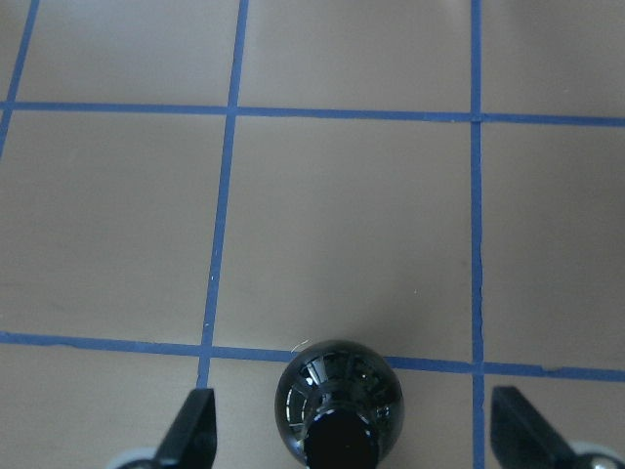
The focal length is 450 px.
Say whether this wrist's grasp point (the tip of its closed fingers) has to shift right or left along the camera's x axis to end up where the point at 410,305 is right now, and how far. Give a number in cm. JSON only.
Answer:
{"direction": "right", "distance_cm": 7.3}

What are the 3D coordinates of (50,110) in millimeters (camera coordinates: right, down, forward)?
(-282, -130, 476)

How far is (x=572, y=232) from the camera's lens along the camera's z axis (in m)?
0.416

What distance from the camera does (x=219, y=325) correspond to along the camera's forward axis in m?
0.415

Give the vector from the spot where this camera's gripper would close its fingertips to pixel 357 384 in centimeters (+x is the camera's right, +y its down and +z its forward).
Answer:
(0.9, 1.9, 7.3)

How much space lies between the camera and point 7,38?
0.501 m

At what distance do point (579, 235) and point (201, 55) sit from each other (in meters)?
0.417

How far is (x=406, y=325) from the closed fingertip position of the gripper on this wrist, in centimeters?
25.6

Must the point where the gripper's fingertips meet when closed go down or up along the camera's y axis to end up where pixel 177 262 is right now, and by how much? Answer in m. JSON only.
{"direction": "up", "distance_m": 0.031}

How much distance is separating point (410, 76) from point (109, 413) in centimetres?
43.0

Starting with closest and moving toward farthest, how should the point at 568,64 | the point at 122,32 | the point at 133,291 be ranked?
1. the point at 133,291
2. the point at 568,64
3. the point at 122,32

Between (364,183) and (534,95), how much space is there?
0.631 feet

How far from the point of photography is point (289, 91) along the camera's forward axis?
0.465 meters

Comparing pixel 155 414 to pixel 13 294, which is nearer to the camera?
pixel 155 414

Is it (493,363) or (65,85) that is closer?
(493,363)

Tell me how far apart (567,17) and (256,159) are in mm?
355

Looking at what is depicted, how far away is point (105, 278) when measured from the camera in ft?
1.414

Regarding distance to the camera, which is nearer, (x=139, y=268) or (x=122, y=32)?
(x=139, y=268)

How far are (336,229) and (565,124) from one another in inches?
9.72

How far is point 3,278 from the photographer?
1.432 feet

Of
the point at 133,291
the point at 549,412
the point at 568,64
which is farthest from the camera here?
the point at 568,64

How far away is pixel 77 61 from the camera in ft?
1.601

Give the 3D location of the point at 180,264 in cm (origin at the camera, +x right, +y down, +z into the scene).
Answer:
(-13.0, 2.9, 43.0)

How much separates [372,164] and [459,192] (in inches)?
3.43

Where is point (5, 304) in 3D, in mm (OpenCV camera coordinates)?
(-298, 68, 431)

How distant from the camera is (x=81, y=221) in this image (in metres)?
0.446

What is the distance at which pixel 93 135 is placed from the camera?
18.36 inches
